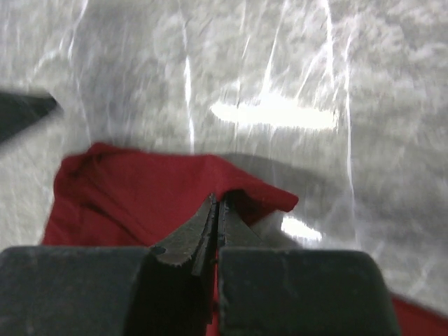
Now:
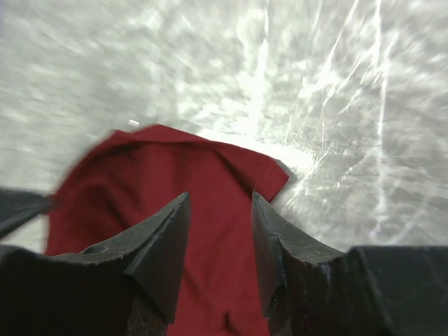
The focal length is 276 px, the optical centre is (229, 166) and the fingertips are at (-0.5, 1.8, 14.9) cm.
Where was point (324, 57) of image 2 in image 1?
[261, 70]
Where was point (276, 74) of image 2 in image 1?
[207, 101]
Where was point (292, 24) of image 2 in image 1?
[214, 28]
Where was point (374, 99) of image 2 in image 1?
[337, 126]
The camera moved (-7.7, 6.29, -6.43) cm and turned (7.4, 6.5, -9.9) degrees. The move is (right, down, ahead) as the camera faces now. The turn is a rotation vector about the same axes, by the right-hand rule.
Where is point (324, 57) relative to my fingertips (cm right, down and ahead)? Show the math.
In image 1: (261, 70)
Lens distortion: small
With the camera's turn undone = (261, 70) rotated by (-7.4, -6.5, 9.9) degrees = (241, 113)
Shift in x = 241 - 324 = -83 px
Pixels from centre = 241 - 229 = 12 px
Depth = (focal length * move right - pixels from centre * move ahead) / shift = (276 * (-7.7) - 12 * (-6.43)) / (-83) = (-2125.2 - (-77.16)) / (-83) = -2048.04 / (-83) = 24.7 cm
Right of the camera ~ 8.6 cm
Down from the camera ~ -9.9 cm
Offset = (right, down, depth) - fingertips = (8.6, -9.9, 24.7) - (-0.5, 1.8, 14.9) = (9.1, -11.7, 9.8) cm
Between the fingers? no
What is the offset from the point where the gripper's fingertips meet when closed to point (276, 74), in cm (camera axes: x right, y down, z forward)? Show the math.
In image 1: (207, 101)
Lens distortion: small
With the camera's turn undone = (207, 101) rotated by (-7.4, -6.5, 9.9) degrees = (184, 132)
Shift in x = 184 - 276 = -92 px
Pixels from centre = 184 - 229 = -45 px
Depth = (focal length * move right - pixels from centre * move ahead) / shift = (276 * (-7.7) - (-45) * (-6.43)) / (-92) = (-2125.2 - 289.35) / (-92) = -2414.55 / (-92) = 26.2 cm
Right of the camera = (x - centre x) * depth / focal length = (276 - 229) * 26.2 / 276 = 4.5 cm
Down from the camera = (y - centre y) * depth / focal length = (74 - 166) * 26.2 / 276 = -8.7 cm
Offset = (right, down, depth) - fingertips = (4.5, -8.7, 26.2) - (-0.5, 1.8, 14.9) = (5.0, -10.5, 11.3) cm
Between the fingers? no
